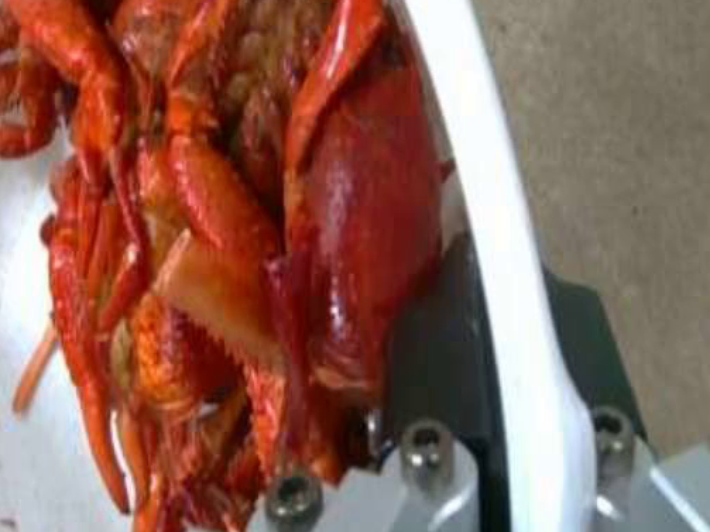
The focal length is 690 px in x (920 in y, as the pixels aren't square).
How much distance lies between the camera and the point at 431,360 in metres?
0.11

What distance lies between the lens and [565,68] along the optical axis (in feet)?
2.25

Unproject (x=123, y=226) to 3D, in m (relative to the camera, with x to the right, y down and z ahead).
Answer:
(-0.052, -0.007, 0.164)

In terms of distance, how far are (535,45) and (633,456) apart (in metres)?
0.66

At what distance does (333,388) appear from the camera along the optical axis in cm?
12.8

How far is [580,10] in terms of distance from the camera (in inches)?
26.53

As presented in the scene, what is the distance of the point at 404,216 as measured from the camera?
12.7 cm

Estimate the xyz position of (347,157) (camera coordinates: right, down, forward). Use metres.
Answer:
(-0.001, -0.015, 0.125)

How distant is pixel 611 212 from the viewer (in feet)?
2.19

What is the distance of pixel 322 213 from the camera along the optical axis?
0.414 ft

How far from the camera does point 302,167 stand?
13.0cm

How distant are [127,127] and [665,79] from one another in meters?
0.60

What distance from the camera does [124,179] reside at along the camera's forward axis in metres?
0.16

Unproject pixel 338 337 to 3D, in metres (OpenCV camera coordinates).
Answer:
(-0.003, 0.010, 0.125)
